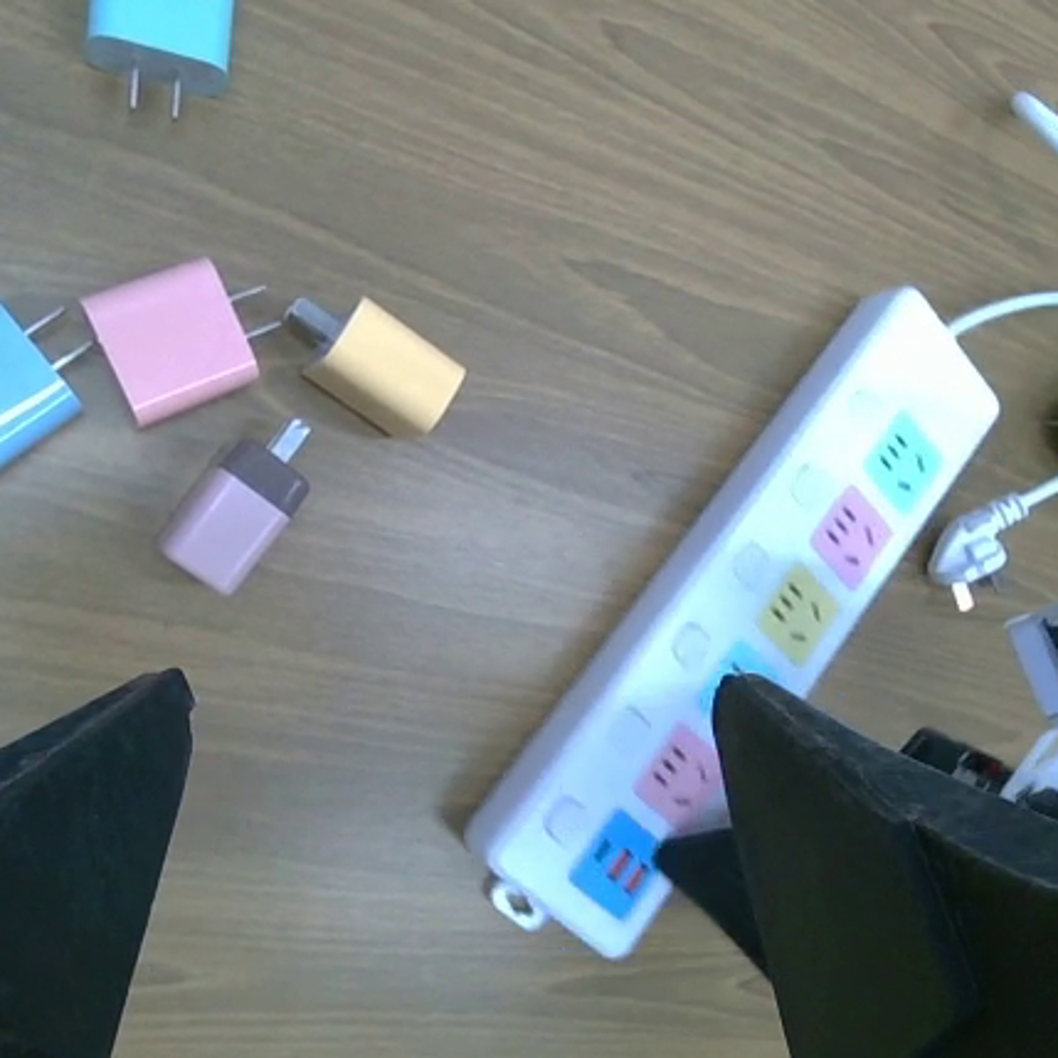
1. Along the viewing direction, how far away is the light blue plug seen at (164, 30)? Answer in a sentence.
The depth is 0.288 m.
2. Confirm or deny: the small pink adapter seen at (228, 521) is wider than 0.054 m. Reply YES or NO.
NO
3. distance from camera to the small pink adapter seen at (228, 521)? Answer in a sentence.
It's 0.294 m away.
